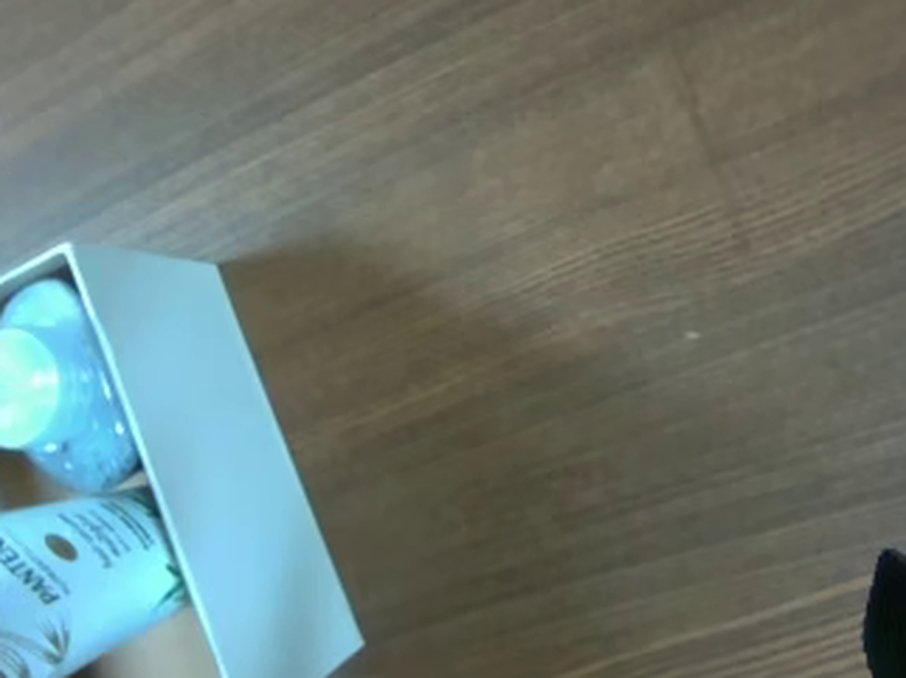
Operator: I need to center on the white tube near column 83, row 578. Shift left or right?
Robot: Left.
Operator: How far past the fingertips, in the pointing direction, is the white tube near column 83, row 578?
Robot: About 16.4cm.
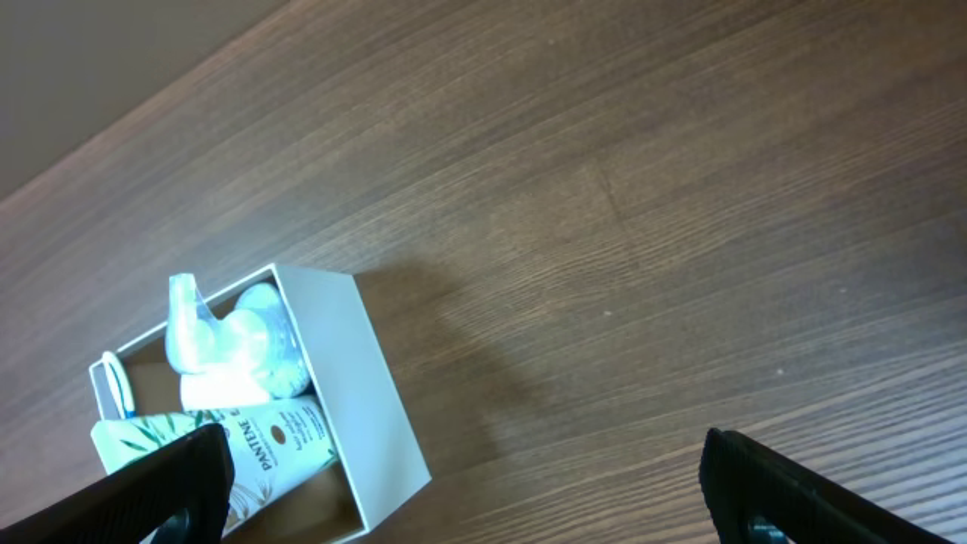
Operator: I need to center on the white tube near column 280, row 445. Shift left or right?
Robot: Left.
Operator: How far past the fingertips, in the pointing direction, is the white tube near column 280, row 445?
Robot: About 16.4cm.
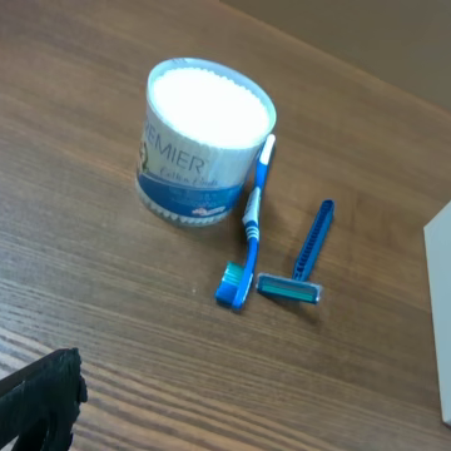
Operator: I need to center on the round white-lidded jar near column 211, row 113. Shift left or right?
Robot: Left.
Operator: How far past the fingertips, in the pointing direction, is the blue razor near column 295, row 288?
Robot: About 15.2cm.
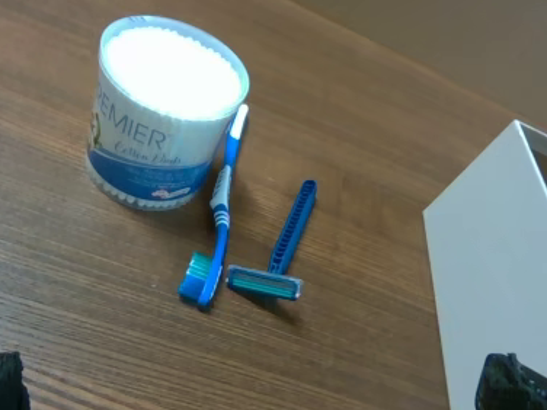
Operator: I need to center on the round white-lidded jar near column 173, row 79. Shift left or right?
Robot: Left.
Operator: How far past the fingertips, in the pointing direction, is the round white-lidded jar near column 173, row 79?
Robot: About 18.1cm.
